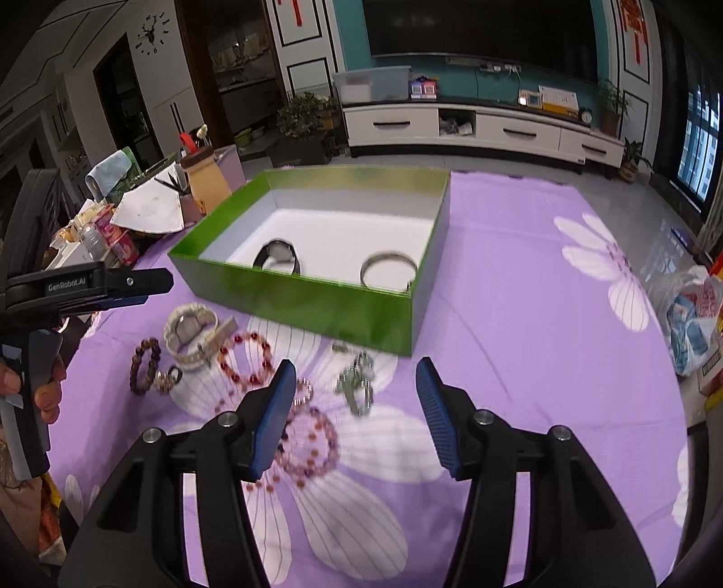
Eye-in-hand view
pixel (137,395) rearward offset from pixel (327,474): 5.5 centimetres.
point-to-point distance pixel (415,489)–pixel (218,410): 17.1 centimetres.
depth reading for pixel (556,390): 17.1 centimetres.
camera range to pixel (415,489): 14.7 centimetres.
